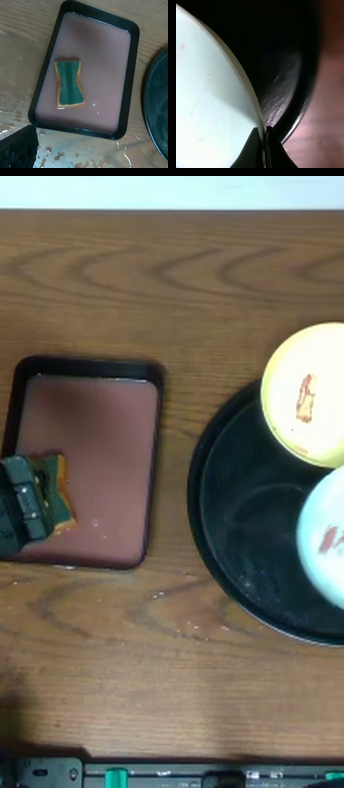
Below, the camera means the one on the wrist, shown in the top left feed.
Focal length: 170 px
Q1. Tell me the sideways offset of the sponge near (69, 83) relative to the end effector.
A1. Left: 78 mm.

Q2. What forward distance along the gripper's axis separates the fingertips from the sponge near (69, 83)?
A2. ~219 mm.

